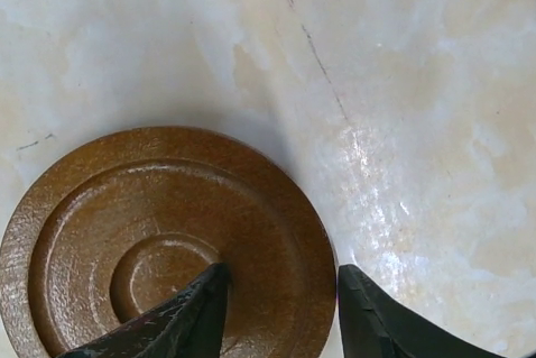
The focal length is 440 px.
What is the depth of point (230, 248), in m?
0.143
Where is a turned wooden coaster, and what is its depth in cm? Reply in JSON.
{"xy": [145, 205], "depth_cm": 13.9}
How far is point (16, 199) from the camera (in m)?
0.144
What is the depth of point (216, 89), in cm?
14.3
